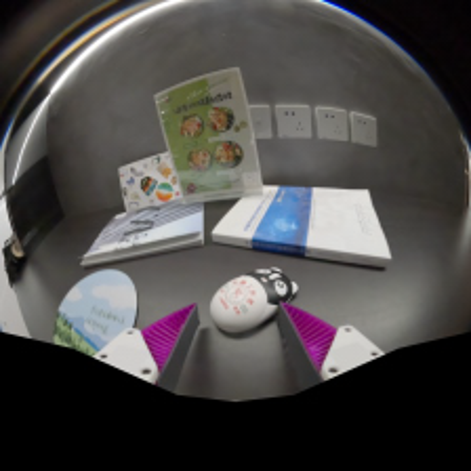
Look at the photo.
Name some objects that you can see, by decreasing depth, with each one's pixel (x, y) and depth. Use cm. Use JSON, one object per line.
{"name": "white wall socket", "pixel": [261, 114], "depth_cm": 37.9}
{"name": "white wall socket", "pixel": [293, 120], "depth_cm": 37.3}
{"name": "white and blue book", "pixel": [175, 226], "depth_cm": 36.8}
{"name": "green menu sign", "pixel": [207, 127], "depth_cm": 35.3}
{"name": "white wall socket", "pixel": [331, 123], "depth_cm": 35.1}
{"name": "white wall socket", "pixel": [362, 127], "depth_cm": 33.1}
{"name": "white and blue book", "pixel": [303, 221], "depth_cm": 30.0}
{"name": "white panda computer mouse", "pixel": [247, 301], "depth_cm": 16.3}

